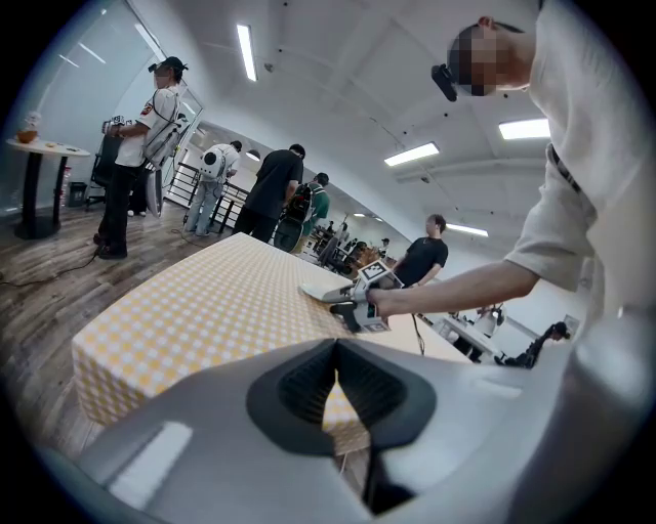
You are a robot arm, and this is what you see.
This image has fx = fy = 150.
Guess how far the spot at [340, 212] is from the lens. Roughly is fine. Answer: 5.3 m.
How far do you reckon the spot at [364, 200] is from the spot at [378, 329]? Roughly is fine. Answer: 4.2 m.
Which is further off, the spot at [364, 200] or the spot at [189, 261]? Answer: The spot at [364, 200].
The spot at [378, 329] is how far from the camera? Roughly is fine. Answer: 0.3 m.
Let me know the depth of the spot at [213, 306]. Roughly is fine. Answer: 0.2 m.
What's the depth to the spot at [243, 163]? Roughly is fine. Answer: 4.0 m.
